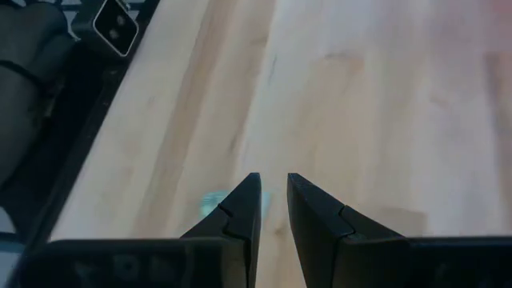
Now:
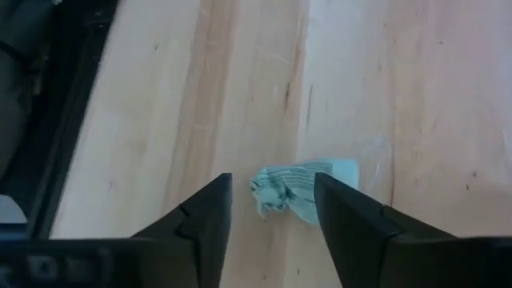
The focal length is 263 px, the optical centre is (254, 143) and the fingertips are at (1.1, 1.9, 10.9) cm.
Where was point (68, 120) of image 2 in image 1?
[80, 148]
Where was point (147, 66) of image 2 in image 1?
[142, 115]
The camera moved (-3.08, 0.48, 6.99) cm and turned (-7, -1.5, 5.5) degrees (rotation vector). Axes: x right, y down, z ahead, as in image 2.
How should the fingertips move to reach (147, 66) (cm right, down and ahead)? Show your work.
In image 1: (142, 115)
Lens distortion: small
Corrected for the turn = (142, 115) rotated by (7, 1.5, -5.5) degrees = (144, 93)
Shift in y = 93 - 66 = 27 px
Pixels from centre = 93 - 143 = -50 px
Depth = (focal length * move down - pixels from centre * move ahead) / shift = (263 * 0.48 - (-50) * 6.99) / 27 = (126.24 - (-349.5)) / 27 = 475.74 / 27 = 17.6 cm
Right of the camera = (x - centre x) * depth / focal length = (147 - 254) * 17.6 / 263 = -7.2 cm
Down from the camera = (y - centre y) * depth / focal length = (66 - 143) * 17.6 / 263 = -5.2 cm
Offset = (right, down, depth) - fingertips = (-7.2, -5.2, 17.6) - (1.1, 1.9, 10.9) = (-8.3, -7.1, 6.7) cm
Would closing now pinch that exact spot? no
